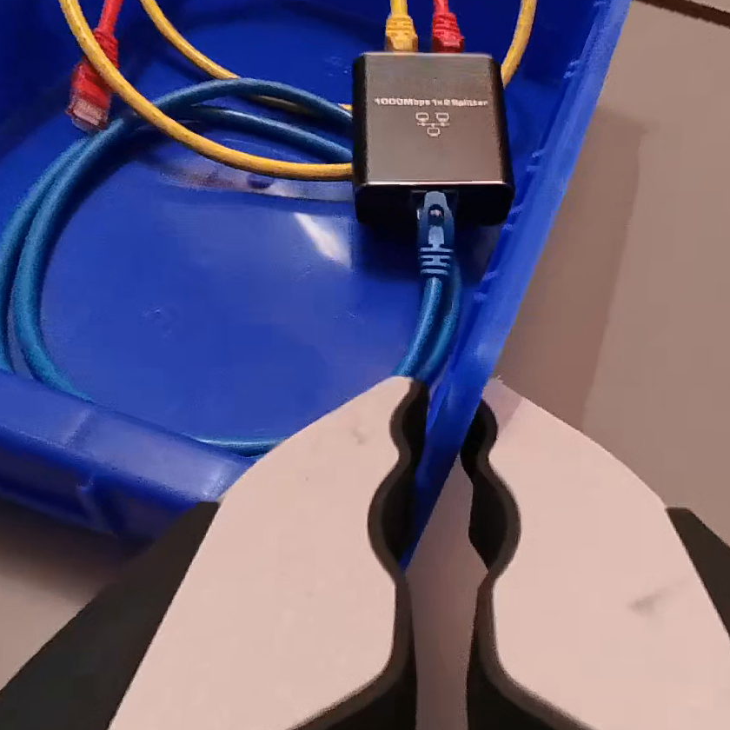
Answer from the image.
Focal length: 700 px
Work out how far point (580, 187) is from the camera's viewpoint. Tell me briefly.
Roughly 295 mm.
How far does point (697, 102) lie from the point of view of this shot? Answer in a sentence.
It's 344 mm away.
What's the depth to point (722, 269)? Tell me briefly.
Roughly 269 mm from the viewpoint.
